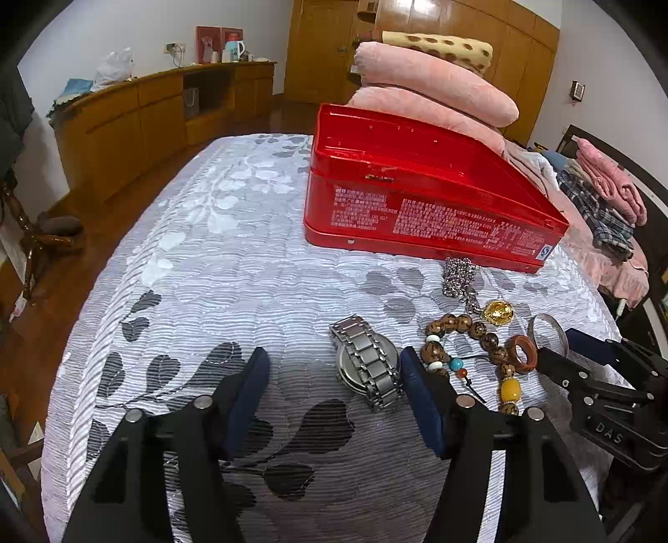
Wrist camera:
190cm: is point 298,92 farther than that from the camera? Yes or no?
yes
